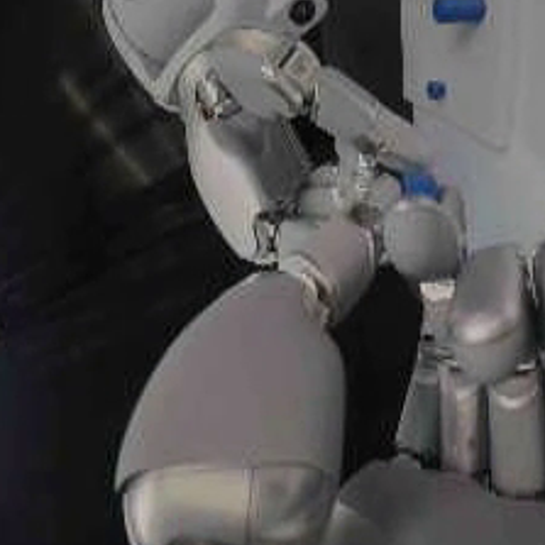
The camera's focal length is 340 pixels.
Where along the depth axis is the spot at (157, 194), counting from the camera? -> 1434 mm.
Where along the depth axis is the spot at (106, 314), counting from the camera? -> 1216 mm.
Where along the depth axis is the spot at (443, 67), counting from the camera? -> 234 mm.
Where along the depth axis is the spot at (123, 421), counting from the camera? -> 869 mm.
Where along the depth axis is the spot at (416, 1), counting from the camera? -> 242 mm.
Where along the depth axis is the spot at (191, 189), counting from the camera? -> 1460 mm.
